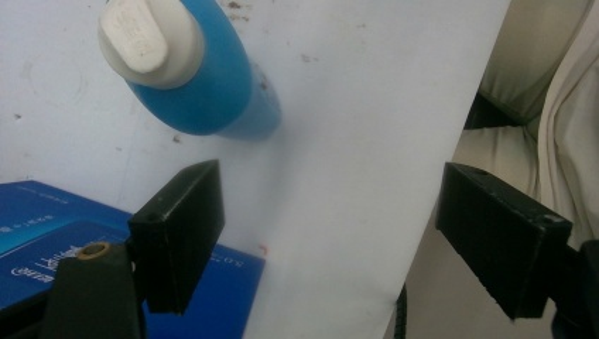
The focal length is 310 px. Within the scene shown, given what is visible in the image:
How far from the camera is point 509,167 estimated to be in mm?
414

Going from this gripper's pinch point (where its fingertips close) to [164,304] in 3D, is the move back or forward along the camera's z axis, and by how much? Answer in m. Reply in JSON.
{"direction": "back", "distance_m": 0.037}

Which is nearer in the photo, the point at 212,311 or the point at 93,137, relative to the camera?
the point at 212,311

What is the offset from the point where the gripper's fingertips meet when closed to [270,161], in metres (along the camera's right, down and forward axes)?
(-0.038, -0.015, 0.182)

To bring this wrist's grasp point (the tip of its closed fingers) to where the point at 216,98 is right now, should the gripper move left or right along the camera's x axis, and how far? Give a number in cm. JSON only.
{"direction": "left", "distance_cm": 4.4}

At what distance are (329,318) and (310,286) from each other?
40mm

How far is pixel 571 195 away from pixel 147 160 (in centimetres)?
48.6

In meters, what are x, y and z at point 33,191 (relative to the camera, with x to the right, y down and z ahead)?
(-0.239, 0.019, 0.272)

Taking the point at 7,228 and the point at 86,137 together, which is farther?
the point at 86,137

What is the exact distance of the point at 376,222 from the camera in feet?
0.987

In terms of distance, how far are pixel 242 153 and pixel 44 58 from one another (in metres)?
0.206

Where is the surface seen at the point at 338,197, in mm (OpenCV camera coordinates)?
(37, 26, 299)

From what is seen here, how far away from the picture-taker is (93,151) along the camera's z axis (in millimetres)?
295

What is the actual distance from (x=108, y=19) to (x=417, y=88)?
0.258 metres

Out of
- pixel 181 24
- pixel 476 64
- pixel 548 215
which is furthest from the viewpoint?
pixel 476 64

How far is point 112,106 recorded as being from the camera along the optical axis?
291 millimetres

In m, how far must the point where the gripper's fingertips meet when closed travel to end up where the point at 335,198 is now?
0.188

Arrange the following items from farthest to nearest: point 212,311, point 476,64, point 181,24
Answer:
point 476,64 > point 212,311 > point 181,24

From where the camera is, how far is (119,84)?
288mm

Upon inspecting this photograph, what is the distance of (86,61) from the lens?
0.286 m

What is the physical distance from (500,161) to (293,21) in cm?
33.7

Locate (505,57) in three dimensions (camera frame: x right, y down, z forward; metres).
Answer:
(0.287, -0.158, 0.425)

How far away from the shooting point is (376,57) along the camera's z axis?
0.933ft

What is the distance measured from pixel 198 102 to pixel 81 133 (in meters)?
0.241

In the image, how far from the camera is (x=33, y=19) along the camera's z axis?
0.283 meters

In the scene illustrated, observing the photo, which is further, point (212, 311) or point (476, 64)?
point (476, 64)

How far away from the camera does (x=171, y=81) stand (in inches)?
4.16
